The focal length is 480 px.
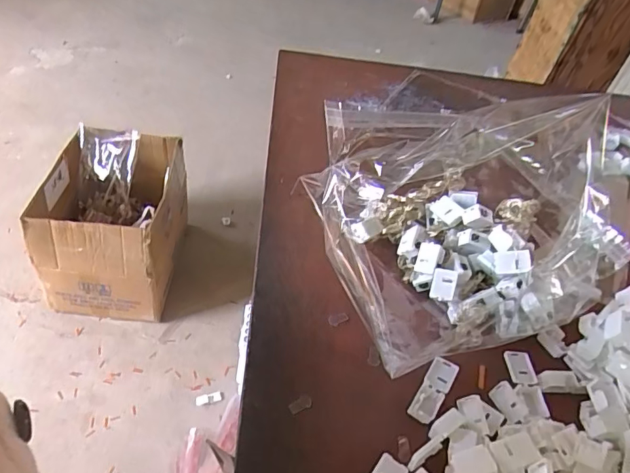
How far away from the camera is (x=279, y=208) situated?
507mm

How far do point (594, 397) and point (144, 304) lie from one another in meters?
0.974

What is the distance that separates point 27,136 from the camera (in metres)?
1.621

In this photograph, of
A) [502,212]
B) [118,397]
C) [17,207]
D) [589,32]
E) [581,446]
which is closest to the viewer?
[581,446]

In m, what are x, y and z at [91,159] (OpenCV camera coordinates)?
(-0.574, -0.198, 1.200)

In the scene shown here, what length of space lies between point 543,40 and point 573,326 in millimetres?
1197

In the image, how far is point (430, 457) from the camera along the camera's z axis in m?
0.343

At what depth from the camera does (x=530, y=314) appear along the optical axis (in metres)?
0.400

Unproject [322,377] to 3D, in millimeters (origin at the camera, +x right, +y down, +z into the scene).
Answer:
(5, 109, 374)

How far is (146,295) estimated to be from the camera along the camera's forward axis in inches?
43.50

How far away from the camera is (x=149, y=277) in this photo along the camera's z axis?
41.87 inches

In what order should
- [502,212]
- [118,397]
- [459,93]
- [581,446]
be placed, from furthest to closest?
1. [118,397]
2. [459,93]
3. [502,212]
4. [581,446]

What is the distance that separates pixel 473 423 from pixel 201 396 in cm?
84.3

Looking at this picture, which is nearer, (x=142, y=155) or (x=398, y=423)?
(x=398, y=423)

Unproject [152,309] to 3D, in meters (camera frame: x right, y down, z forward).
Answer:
(-0.396, 0.177, 1.146)

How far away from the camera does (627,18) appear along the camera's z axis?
3.988 ft

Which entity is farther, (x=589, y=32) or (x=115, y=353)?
(x=589, y=32)

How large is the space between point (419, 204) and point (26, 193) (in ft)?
4.472

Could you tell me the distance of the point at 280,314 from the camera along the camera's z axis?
0.408m

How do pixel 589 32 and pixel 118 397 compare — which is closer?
pixel 118 397

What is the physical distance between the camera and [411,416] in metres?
0.363

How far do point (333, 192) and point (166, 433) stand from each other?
89.9cm

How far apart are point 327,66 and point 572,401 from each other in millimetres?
560
